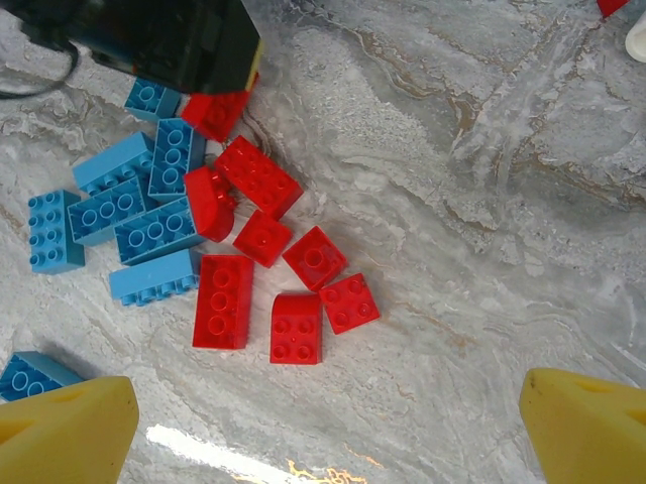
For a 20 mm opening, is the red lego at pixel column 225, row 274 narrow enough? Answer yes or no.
no
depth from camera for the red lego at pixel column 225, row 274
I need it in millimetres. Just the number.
276
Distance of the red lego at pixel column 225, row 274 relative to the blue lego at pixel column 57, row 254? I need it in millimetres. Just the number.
139
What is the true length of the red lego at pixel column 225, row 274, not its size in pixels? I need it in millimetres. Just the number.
64
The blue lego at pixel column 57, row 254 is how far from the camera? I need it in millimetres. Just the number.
300
